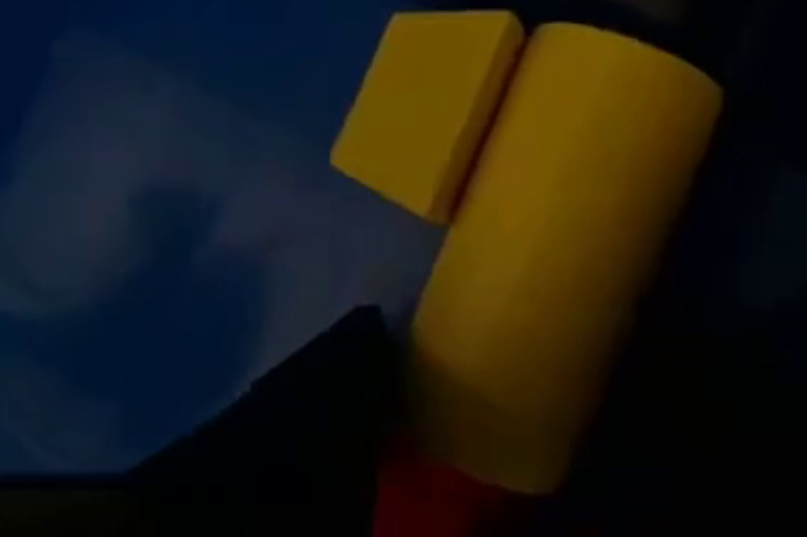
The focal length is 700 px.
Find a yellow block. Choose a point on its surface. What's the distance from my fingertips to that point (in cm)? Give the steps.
Where the fingertips would meet: at (505, 325), depth ~ 10.9 cm
Yellow block: at (420, 114), depth ~ 10.4 cm
Forward = object depth - fingertip depth = 10.4 - 10.9 = -0.5 cm
Right of the fingertips ~ -1.3 cm
Down from the fingertips ~ -3.2 cm
Distance = sqrt(forward**2 + right**2 + down**2) = sqrt((-0.5)**2 + (-1.3)**2 + (-3.2)**2) = 3.5 cm
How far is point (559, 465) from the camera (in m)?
0.092
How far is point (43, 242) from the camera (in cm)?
14.1
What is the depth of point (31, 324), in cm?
13.9
